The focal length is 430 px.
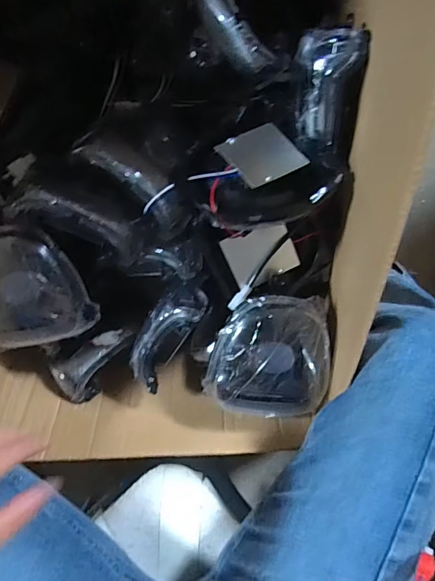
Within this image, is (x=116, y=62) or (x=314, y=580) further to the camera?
(x=116, y=62)

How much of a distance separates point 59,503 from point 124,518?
86 mm

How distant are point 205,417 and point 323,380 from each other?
148mm

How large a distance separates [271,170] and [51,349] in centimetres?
32.8

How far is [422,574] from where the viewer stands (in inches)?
12.81

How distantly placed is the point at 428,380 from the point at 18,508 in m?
0.31

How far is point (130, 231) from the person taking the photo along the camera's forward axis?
431mm

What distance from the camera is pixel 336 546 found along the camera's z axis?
0.35 m

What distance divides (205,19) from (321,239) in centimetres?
25.1

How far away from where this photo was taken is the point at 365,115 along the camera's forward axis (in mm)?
399

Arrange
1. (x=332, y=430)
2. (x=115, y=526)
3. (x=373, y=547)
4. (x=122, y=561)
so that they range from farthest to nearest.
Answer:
(x=115, y=526), (x=122, y=561), (x=332, y=430), (x=373, y=547)

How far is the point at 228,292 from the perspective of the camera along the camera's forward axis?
485mm

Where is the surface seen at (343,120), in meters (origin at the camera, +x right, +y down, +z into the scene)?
(0.119, -0.160, 0.411)

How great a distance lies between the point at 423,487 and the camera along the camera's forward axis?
13.51 inches

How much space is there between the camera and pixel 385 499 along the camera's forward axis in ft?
1.13

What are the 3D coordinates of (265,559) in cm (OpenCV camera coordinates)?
(4.2, 23.8, 38.5)

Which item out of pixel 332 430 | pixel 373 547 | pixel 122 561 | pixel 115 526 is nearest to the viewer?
pixel 373 547

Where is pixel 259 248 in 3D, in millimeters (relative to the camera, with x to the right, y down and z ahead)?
(46, -45, 470)

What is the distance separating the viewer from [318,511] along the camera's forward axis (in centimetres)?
36.9

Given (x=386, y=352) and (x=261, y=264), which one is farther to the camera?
(x=261, y=264)

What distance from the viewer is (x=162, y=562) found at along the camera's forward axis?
485 millimetres

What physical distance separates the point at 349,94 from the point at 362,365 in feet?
0.81

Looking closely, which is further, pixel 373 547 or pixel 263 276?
pixel 263 276
